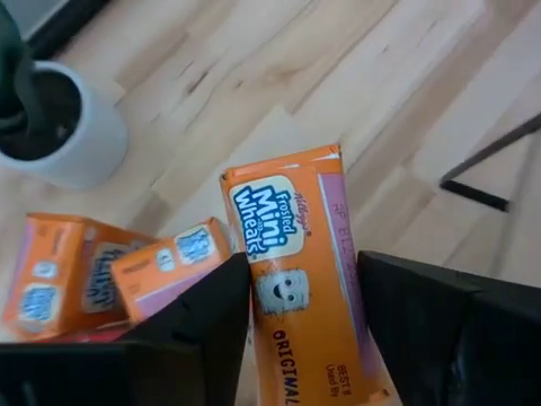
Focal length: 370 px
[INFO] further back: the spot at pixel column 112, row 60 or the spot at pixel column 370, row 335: the spot at pixel column 112, row 60
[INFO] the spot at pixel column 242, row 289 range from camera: 8.7 cm
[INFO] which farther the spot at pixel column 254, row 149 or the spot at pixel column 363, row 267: the spot at pixel column 254, row 149
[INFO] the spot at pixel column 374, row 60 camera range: 37.7 cm
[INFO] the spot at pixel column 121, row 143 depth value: 36.8 cm
